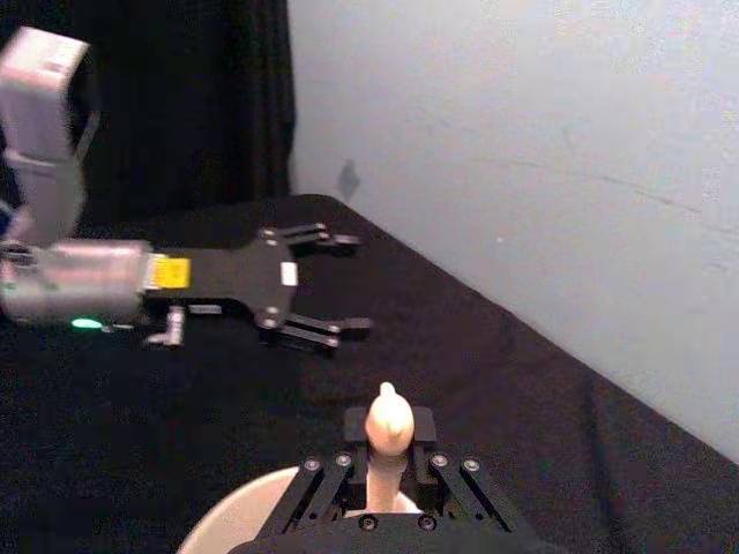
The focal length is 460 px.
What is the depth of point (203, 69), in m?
0.796
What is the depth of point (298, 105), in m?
0.853
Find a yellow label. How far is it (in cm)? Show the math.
Position in the image: (170, 270)
Edges: (154, 272), (189, 272)
Size in the image = 189 - 154 = 35 px
Real size: about 2.2 cm
Distance = focal length * real size / size in the image = 460 * 2.2 / 35 = 28.9 cm
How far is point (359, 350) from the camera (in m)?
0.452
